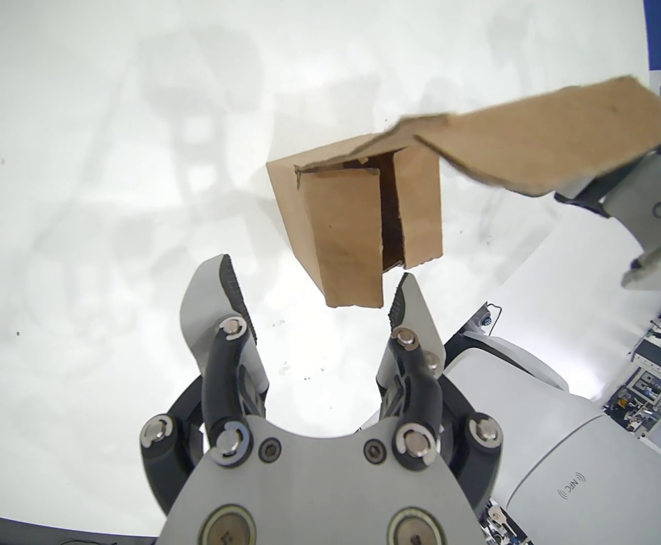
In this image, the depth of the spot at pixel (128, 150) is roughly 5.7 inches.
Looking at the spot at pixel (100, 517) and the spot at pixel (94, 412), the one further back is the spot at pixel (100, 517).
In the real scene, the spot at pixel (62, 262) and the spot at pixel (128, 150) are separated by 3.5 inches, point to point.
Between the spot at pixel (118, 419) and the spot at pixel (62, 262), the one lying at greater depth is the spot at pixel (118, 419).
The spot at pixel (118, 419) and the spot at pixel (94, 412) sit about 0.9 inches from each other.
The spot at pixel (220, 369) appears at a camera distance of 3.0 inches.
The camera is separated from the spot at pixel (164, 517) by 12.4 inches.
